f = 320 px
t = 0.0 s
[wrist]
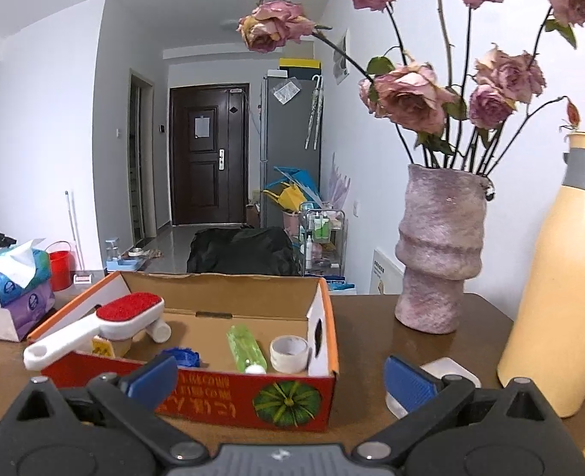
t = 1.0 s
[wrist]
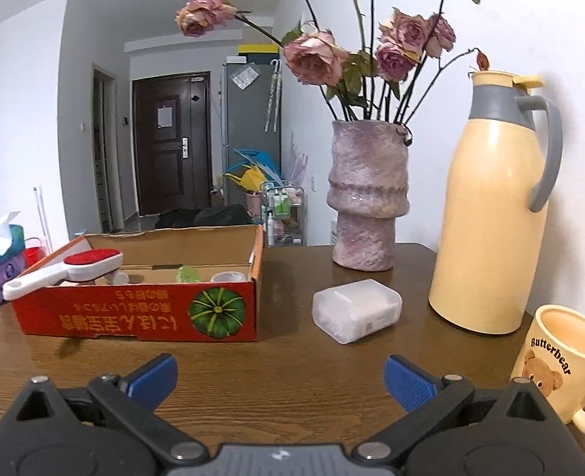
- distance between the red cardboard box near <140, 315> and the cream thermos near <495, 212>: 0.404 m
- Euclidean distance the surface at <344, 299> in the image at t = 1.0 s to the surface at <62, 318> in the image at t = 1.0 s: 0.335 m
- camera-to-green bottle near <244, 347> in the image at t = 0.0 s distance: 0.356 m
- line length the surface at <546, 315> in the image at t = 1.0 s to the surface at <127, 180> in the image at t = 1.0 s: 4.765 m
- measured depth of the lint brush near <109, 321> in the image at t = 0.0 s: 0.302 m
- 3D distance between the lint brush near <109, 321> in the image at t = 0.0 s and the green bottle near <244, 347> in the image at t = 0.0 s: 0.161 m
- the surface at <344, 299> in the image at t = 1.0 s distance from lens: 0.337 m
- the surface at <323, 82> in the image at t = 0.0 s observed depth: 2.804 m
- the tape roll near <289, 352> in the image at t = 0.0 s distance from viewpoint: 0.381 m
